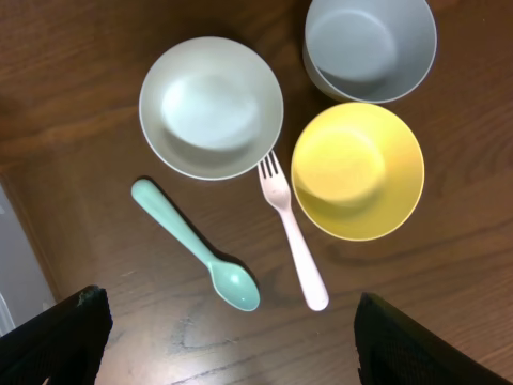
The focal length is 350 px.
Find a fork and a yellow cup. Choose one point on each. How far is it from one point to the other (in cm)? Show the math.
Fork: pixel (271, 178), depth ≈ 33.1 cm
Yellow cup: pixel (357, 172), depth ≈ 33.9 cm
Difference in the image plane ≈ 8.5 cm
Depth difference = 33.9 - 33.1 = 0.8 cm
Distance = √(difference in the image plane² + depth difference²) = √(8.5² + 0.8²) = 8.5 cm
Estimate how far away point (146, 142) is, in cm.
32.8
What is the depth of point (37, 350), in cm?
6.3
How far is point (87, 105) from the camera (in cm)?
32.6
